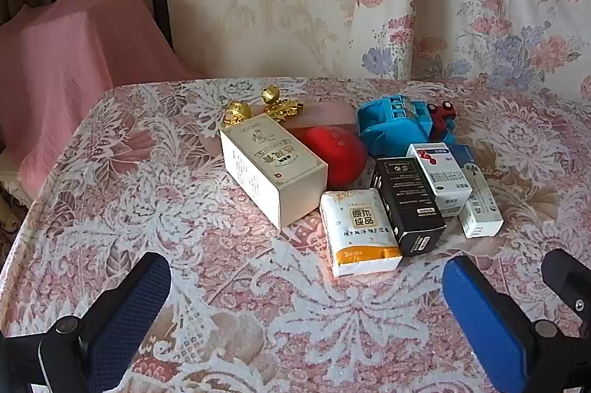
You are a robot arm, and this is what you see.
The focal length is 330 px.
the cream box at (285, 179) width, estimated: 6.7cm
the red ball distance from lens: 29.4cm
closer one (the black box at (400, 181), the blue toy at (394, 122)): the black box
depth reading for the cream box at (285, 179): 25.6cm
